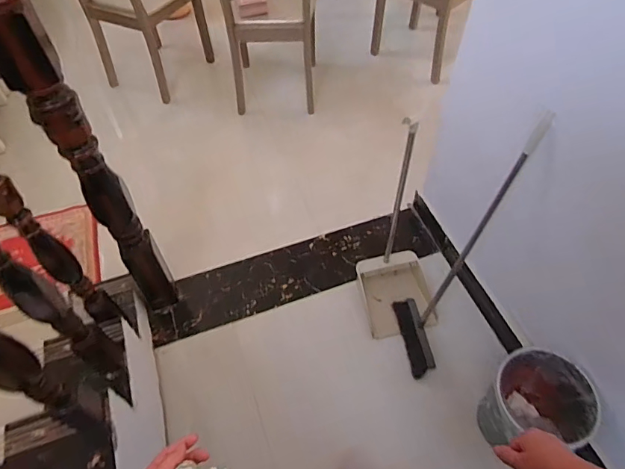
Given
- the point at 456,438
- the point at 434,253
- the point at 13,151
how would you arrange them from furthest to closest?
the point at 13,151 > the point at 434,253 > the point at 456,438

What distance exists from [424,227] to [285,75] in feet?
3.161

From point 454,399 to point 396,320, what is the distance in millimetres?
289

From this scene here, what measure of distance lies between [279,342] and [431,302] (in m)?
0.489

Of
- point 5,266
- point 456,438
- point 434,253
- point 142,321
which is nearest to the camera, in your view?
point 5,266

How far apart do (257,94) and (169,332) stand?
3.784ft

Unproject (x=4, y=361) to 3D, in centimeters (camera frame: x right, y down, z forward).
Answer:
(-43.1, 17.7, 62.7)

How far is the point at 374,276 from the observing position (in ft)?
4.953

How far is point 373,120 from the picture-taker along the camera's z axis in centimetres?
206.2

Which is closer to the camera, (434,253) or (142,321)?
(142,321)

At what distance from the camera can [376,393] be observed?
129.5 centimetres

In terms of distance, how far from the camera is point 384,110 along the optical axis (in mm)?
2070

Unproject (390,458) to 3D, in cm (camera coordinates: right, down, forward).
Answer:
(20.4, 58.8, 117.8)

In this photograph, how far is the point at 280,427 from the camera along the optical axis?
4.127 ft

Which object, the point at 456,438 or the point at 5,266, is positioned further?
the point at 456,438

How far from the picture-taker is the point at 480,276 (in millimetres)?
1388

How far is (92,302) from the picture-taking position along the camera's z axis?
1139 mm

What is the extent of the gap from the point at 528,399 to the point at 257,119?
60.67 inches

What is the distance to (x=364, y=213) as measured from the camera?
5.681 ft

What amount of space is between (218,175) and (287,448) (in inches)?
49.51

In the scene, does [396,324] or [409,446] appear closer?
[409,446]

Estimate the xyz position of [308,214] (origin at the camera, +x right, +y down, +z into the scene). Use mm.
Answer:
(-17, -78, 1759)

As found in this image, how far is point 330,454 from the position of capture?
1213 mm
